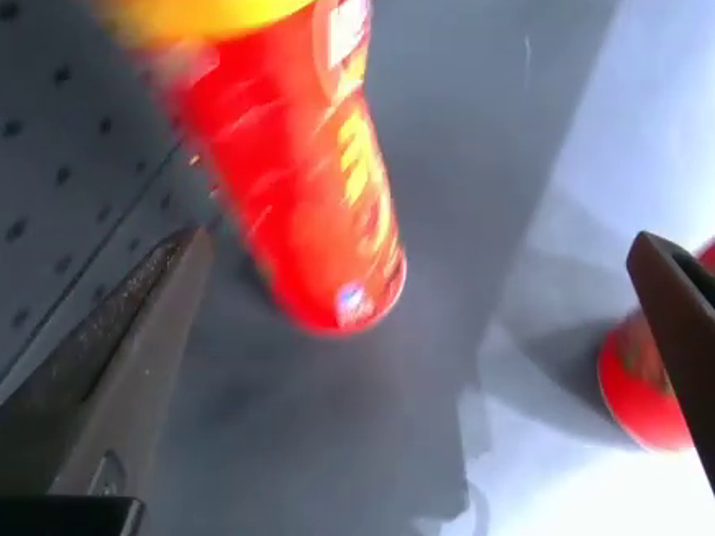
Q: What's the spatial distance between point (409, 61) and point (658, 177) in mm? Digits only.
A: 163
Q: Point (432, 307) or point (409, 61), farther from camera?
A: point (409, 61)
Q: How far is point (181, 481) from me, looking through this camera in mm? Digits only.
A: 225
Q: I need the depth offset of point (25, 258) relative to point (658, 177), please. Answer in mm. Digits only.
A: -80
